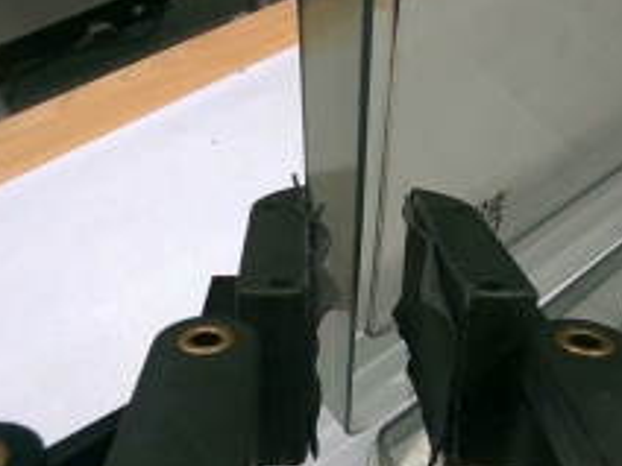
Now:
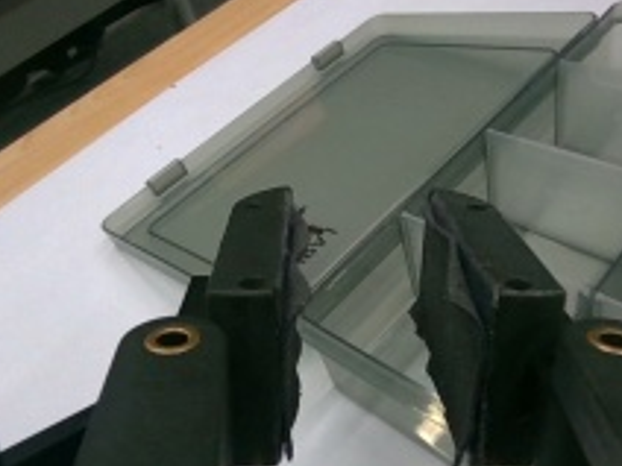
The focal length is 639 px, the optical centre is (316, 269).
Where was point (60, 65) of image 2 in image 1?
[124, 21]
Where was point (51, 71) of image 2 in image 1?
[114, 25]
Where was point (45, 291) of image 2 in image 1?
[46, 292]
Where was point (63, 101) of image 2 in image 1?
[119, 57]
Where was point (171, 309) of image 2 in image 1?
hidden
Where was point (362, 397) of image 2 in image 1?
out of view
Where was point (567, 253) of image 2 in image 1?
out of view
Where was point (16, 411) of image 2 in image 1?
out of view
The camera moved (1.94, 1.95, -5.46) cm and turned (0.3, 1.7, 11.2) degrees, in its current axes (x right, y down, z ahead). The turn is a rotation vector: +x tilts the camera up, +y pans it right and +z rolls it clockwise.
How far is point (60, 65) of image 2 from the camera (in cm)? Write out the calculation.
Match in image 1: (124, 21)
Lens distortion: small
With the camera's turn undone = (124, 21) rotated by (-0.3, -1.7, -11.2) degrees = (59, 66)
Parallax in x = 59 − 60 = -1 px, too small to triangulate
Depth by eye ≈ 201.2 cm
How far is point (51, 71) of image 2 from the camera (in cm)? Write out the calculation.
Match in image 1: (114, 25)
Lens distortion: small
With the camera's turn undone = (114, 25) rotated by (-0.3, -1.7, -11.2) degrees = (50, 72)
Parallax in x = 50 − 51 = -1 px, too small to triangulate
Depth by eye ≈ 200.7 cm
